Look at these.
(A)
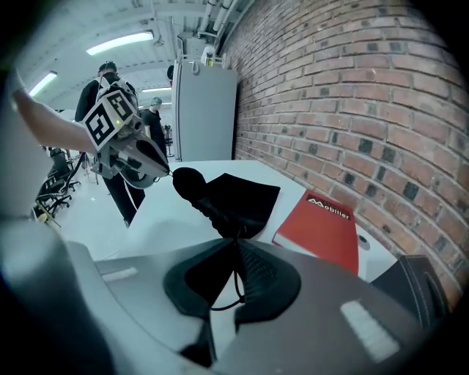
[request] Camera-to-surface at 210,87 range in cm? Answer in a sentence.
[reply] From the lens, the surface at 210,87 is about 72.2 centimeters away.
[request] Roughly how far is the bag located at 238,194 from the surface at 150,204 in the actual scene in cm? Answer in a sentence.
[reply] The distance from the bag located at 238,194 to the surface at 150,204 is 26.5 centimeters.
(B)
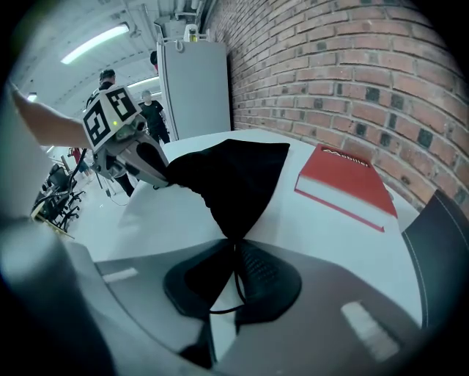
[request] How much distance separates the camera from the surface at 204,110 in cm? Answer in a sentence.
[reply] The z-distance from the camera to the surface at 204,110 is 79.8 centimeters.
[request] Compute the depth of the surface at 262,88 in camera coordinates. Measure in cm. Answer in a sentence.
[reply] The estimated depth of the surface at 262,88 from the camera is 52.3 centimeters.
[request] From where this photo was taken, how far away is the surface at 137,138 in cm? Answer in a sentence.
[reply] The distance between the lens and the surface at 137,138 is 15.7 centimeters.
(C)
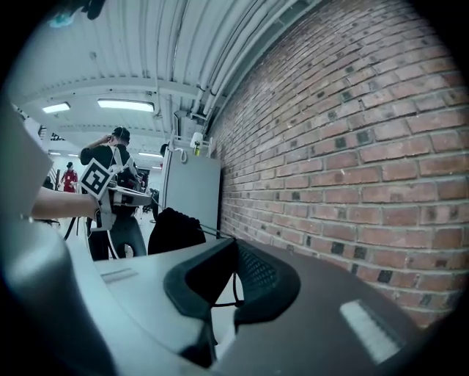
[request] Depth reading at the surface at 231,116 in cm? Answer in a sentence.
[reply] Along the camera's viewing axis, the surface at 231,116 is 116.7 centimeters out.
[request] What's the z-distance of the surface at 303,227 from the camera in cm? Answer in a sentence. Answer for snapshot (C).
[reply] Relative to the camera, the surface at 303,227 sits at a depth of 37.9 centimeters.
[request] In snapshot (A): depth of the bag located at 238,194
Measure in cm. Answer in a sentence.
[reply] From where the picture was taken, the bag located at 238,194 is about 34.2 centimeters away.
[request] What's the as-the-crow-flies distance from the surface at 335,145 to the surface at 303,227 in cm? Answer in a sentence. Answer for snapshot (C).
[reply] distance from the surface at 335,145 to the surface at 303,227 is roughly 32.2 centimeters
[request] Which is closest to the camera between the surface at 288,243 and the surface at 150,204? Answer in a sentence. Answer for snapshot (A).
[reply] Measured from the camera, the closer of the surface at 288,243 and the surface at 150,204 is the surface at 288,243.
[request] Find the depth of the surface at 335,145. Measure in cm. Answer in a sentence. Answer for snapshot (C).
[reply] The camera's distance to the surface at 335,145 comes out to 29.2 centimeters.
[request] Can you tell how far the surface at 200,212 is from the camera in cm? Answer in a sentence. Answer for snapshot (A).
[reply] Looking through the camera, the surface at 200,212 is about 26.2 centimeters away.
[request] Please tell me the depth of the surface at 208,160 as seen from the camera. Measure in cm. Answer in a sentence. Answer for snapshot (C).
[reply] The surface at 208,160 lies at roughly 104.6 centimeters from the camera.
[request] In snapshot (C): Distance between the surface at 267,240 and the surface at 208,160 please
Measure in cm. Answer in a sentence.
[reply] The distance from the surface at 267,240 to the surface at 208,160 is 85.0 centimeters.
